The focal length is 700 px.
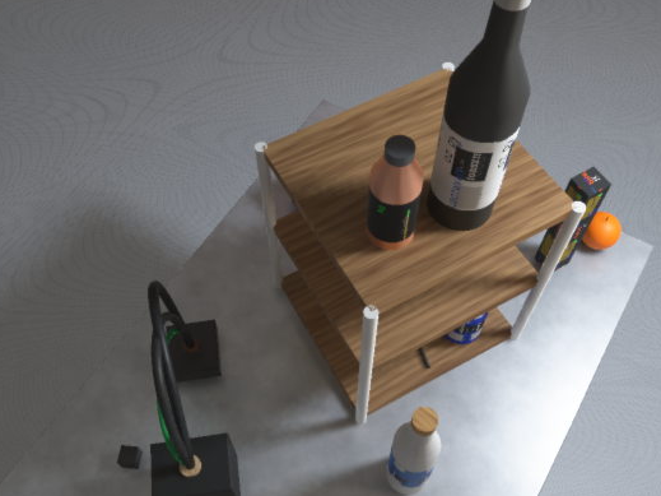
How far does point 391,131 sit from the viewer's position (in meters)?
0.89

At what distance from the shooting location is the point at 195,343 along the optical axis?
106.8cm

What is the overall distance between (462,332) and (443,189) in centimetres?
34.9

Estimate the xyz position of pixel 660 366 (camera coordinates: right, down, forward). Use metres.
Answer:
(0.906, 0.326, 1.953)

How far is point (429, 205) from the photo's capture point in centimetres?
81.3

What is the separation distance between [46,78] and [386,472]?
2.16 metres

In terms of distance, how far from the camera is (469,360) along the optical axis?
1.09 m

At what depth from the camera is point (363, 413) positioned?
3.274 ft

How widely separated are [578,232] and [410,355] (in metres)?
0.32

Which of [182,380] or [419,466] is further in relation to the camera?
[182,380]

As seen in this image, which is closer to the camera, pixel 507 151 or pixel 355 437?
pixel 507 151

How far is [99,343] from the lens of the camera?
6.546 feet

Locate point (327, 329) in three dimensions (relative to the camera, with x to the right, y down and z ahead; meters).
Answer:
(-0.004, 0.128, 1.104)

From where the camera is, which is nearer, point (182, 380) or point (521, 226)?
point (521, 226)

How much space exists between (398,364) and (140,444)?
0.40 metres

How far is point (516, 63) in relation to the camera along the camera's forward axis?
2.064 ft

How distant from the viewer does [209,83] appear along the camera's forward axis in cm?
255.4
